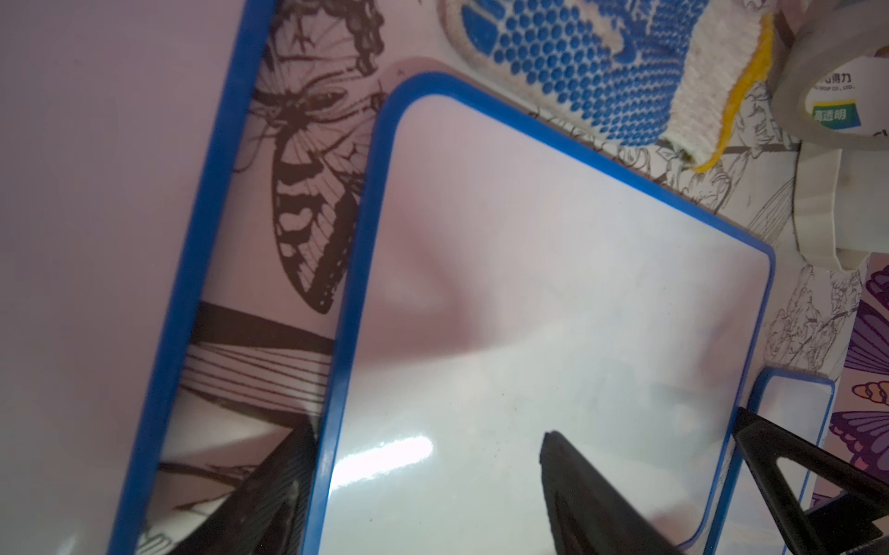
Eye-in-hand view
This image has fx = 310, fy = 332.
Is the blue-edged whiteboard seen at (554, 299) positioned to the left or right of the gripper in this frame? Right.
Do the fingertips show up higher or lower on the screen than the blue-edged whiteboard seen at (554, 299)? Lower.
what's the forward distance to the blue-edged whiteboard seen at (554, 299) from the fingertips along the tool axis 0.046 m.
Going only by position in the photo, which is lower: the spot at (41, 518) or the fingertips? The spot at (41, 518).
